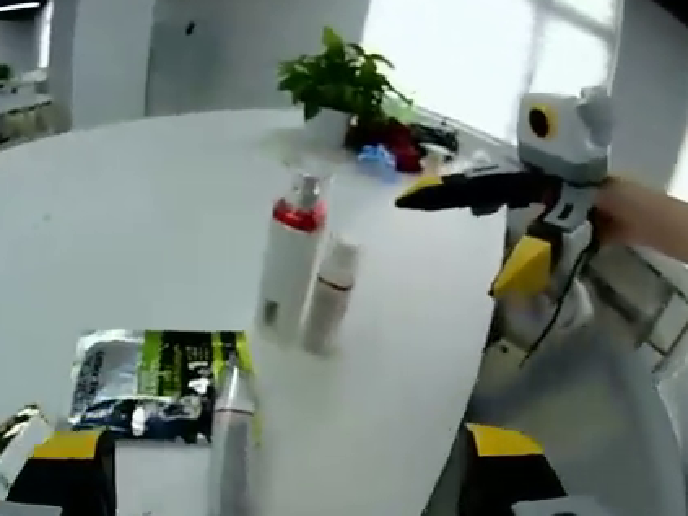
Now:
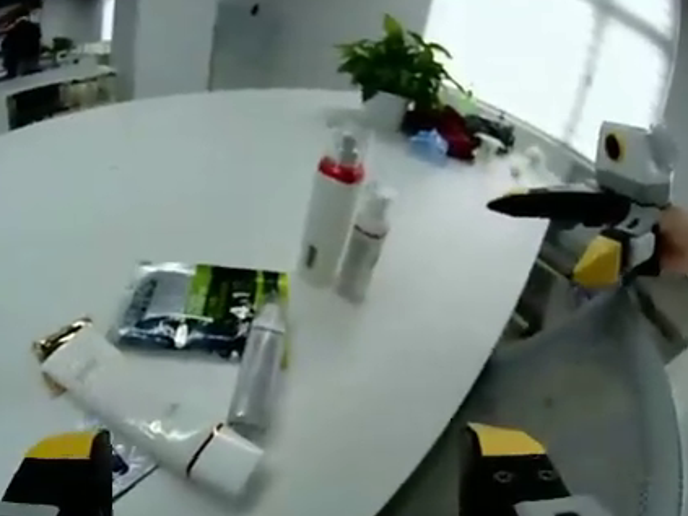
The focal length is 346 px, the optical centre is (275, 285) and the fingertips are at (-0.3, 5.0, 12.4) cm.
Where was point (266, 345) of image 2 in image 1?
[236, 430]
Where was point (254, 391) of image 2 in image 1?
[230, 487]
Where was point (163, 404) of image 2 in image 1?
[135, 512]
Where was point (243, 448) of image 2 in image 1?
out of view
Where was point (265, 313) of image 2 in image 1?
[229, 389]
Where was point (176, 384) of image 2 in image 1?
[143, 481]
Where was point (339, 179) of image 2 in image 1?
[297, 227]
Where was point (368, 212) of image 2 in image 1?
[332, 262]
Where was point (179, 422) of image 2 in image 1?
out of view
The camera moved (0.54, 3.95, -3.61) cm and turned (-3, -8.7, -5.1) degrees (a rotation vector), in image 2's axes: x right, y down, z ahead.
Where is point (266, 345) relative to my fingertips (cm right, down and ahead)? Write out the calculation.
In image 1: (236, 430)
Lens distortion: too large to triangulate
Depth ≈ 25.8 cm
Right of the camera = (x - centre x) × depth / focal length = (266 - 275) × 25.8 / 346 = -0.7 cm
Down from the camera = (y - centre y) × depth / focal length = (345 - 285) × 25.8 / 346 = 4.5 cm
Offset = (right, down, depth) - fingertips = (-0.7, 4.5, 25.8) - (-0.3, 5.0, 12.4) = (-0.4, -0.5, 13.4) cm
Would closing now pinch that exact spot? no
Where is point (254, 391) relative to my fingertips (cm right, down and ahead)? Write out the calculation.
In image 1: (230, 487)
Lens distortion: too large to triangulate
Depth ≈ 22.8 cm
Right of the camera ≈ -1.4 cm
Down from the camera ≈ 7.2 cm
Offset = (right, down, depth) - fingertips = (-1.4, 7.2, 22.8) - (-0.3, 5.0, 12.4) = (-1.1, 2.2, 10.4) cm
Would closing now pinch that exact spot? no
